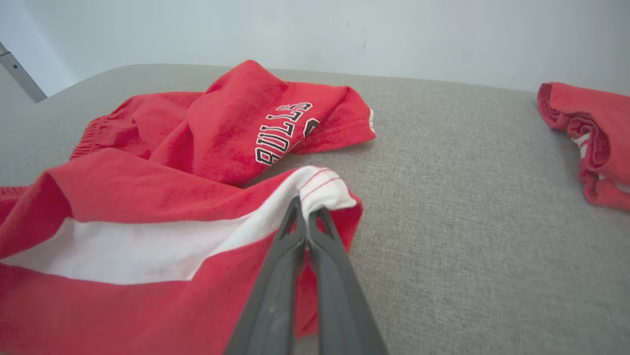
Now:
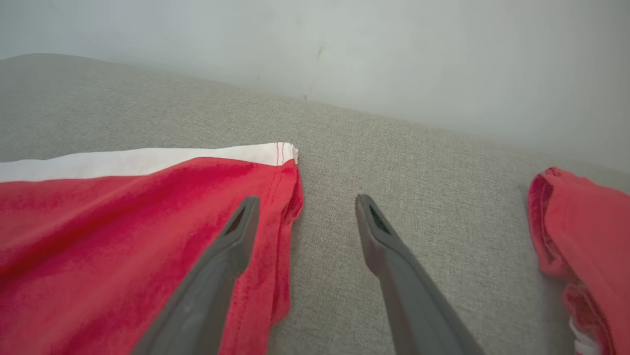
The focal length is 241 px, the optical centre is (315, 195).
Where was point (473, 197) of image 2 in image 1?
[497, 102]
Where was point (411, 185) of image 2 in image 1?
[451, 97]
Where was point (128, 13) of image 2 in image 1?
[206, 21]
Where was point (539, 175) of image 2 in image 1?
[542, 85]
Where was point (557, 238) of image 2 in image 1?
[559, 106]
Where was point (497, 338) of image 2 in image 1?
[528, 153]
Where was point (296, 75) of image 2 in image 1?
[341, 62]
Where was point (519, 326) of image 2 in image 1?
[541, 148]
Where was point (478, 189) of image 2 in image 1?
[499, 98]
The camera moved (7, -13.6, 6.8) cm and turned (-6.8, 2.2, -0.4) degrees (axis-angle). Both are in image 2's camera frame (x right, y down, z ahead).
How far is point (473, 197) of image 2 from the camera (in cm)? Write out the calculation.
In image 1: (497, 102)
Lens distortion: small
With the camera's turn undone = (497, 102) rotated by (6.8, -2.2, 0.4) degrees = (493, 72)
Shift in y = 72 − 197 = -125 px
Pixels from centre = 72 − 195 = -123 px
Depth = (focal length × move down − pixels from centre × move ahead) / shift = (241 × (-13.6) − (-123) × 6.8) / (-125) = (-3277.6 − (-836.4)) / (-125) = -2441.2 / (-125) = 19.5 cm
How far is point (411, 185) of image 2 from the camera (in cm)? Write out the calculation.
In image 1: (451, 97)
Lens distortion: small
With the camera's turn undone = (451, 97) rotated by (6.8, -2.2, 0.4) degrees = (447, 65)
Shift in y = 65 − 185 = -120 px
Pixels from centre = 65 − 195 = -130 px
Depth = (focal length × move down − pixels from centre × move ahead) / shift = (241 × (-13.6) − (-130) × 6.8) / (-120) = (-3277.6 − (-884)) / (-120) = -2393.6 / (-120) = 19.9 cm
